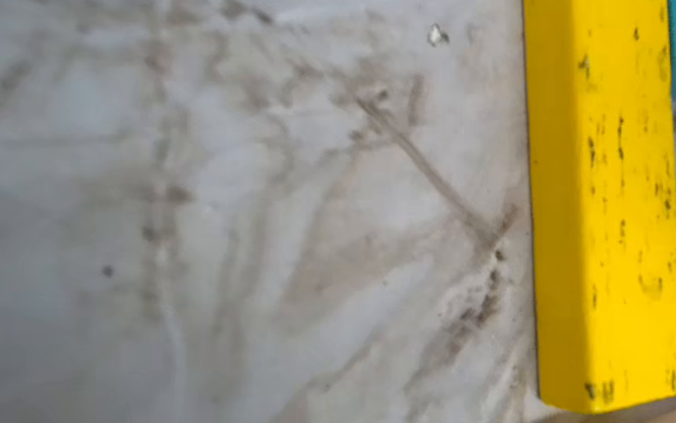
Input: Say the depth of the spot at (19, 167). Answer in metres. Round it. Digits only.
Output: 0.07
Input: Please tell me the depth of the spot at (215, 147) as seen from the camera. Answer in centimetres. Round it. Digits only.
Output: 8
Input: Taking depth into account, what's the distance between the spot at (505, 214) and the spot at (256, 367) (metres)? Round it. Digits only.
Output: 0.05
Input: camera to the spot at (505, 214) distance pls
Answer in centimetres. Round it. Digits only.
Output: 10
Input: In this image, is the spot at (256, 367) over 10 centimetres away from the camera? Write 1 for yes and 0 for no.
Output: 0
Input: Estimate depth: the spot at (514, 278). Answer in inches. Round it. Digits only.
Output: 4
